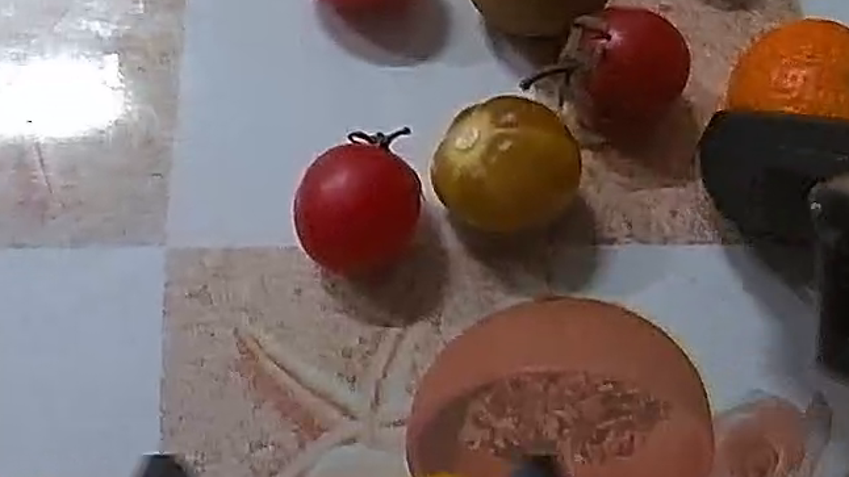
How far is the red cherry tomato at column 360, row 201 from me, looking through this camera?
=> 123 millimeters
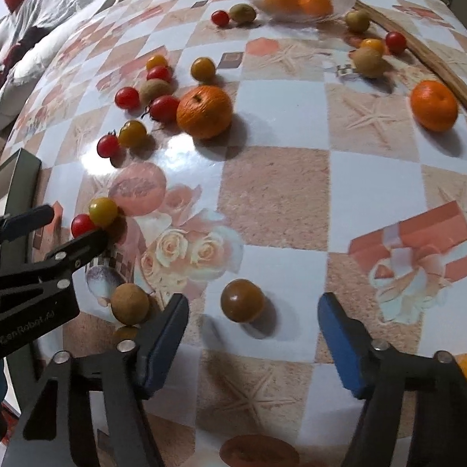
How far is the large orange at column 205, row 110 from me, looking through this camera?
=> 125 millimeters
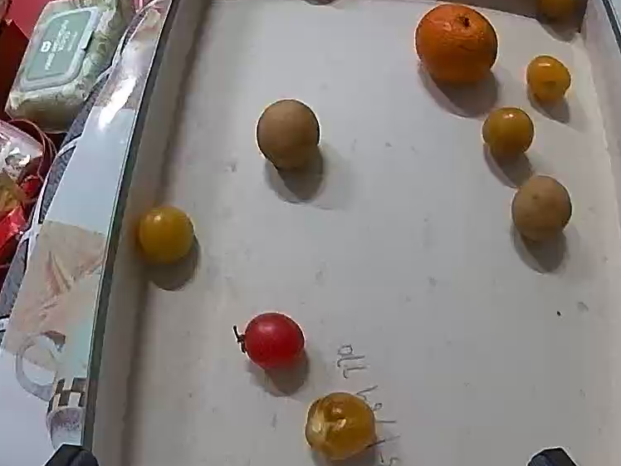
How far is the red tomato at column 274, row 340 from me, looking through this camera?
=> 174 millimeters
